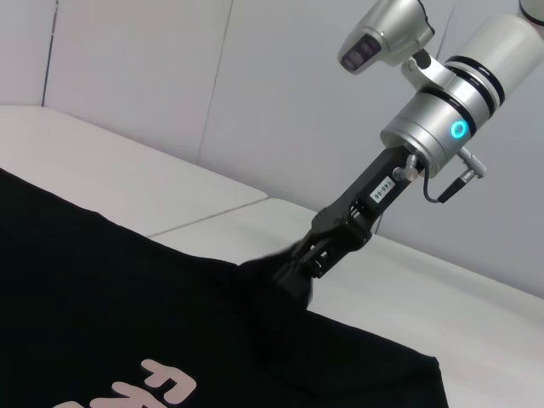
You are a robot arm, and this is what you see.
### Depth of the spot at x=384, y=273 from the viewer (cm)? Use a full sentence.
The spot at x=384, y=273 lies at roughly 70 centimeters from the camera.

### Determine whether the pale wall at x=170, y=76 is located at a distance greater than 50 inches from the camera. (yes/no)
No.

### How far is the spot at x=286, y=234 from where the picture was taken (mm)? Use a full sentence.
The estimated depth of the spot at x=286, y=234 from the camera is 734 millimeters.

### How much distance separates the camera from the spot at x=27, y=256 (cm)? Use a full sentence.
The camera sees the spot at x=27, y=256 at a depth of 48 centimeters.

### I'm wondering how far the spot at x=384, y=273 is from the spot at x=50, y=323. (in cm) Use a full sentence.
The segment joining the spot at x=50, y=323 and the spot at x=384, y=273 has a length of 44 centimeters.

